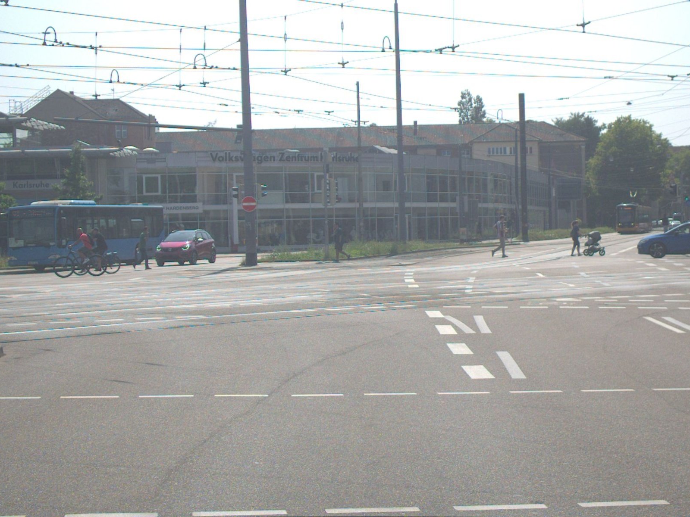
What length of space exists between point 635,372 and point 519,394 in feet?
8.31

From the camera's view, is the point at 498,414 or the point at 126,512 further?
the point at 498,414

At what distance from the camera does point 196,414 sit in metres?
12.5

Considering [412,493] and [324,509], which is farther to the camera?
[412,493]

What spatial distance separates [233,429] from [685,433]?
350cm

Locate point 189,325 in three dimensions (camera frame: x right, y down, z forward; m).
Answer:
(-2.37, 1.03, 22.62)

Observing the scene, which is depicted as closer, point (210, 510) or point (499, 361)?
point (210, 510)

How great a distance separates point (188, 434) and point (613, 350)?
29.6 ft

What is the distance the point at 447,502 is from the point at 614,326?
579 inches

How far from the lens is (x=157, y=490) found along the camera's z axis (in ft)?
28.6

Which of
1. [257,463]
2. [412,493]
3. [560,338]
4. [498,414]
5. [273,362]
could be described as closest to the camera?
[412,493]

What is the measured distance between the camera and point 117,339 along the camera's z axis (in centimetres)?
2023

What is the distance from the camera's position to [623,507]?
27.1 ft

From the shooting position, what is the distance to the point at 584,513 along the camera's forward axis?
8.08 m

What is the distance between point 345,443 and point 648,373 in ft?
20.5

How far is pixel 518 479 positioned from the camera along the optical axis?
9.04 metres

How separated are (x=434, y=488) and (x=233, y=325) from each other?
14120 millimetres

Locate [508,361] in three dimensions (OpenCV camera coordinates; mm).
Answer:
(1923, 1201, 17365)

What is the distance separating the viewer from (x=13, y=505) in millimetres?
8317

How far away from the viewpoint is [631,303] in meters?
27.2

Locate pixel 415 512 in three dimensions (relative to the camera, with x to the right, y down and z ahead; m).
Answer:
(0.38, 1.38, 8.06)

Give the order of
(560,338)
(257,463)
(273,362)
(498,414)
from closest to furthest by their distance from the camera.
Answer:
1. (257,463)
2. (498,414)
3. (273,362)
4. (560,338)

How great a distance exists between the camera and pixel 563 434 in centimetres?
1128
